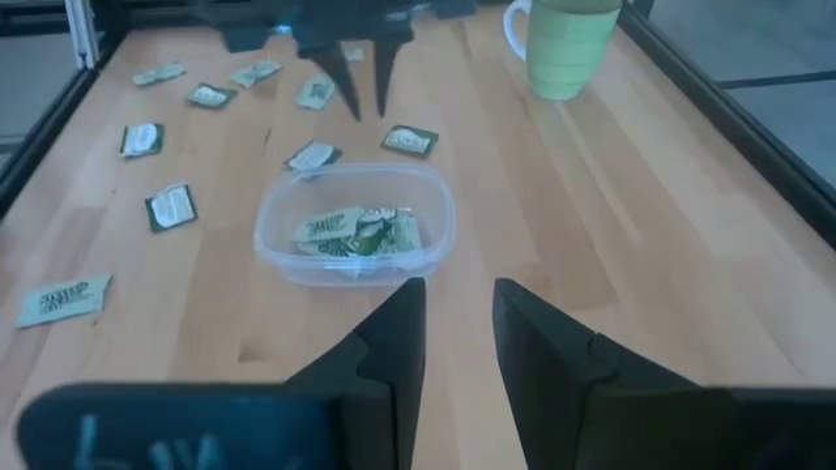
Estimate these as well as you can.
<question>in my own camera frame should I move up or down so I'm pointing straight at the green mug at pixel [570, 24]</question>
<answer>up</answer>
<question>Quick one: is the whitish-green packet at pixel [62, 300] leftward of the tool tip? Reply YES or NO.</question>
<answer>YES</answer>
<question>Is the target, the green mug at pixel [570, 24], left or right of where the fingers are?</question>
<answer>right</answer>
<question>If we only count the gripper's forward direction, how far is the whitish-green packet at pixel [62, 300] from the fingertips (inches)? Leave out the unit.</question>
<answer>7.3</answer>
<question>What's the approach distance from the fingertips to the green mug at pixel [570, 24] (inches)? Leave out the unit.</question>
<answer>14.2</answer>
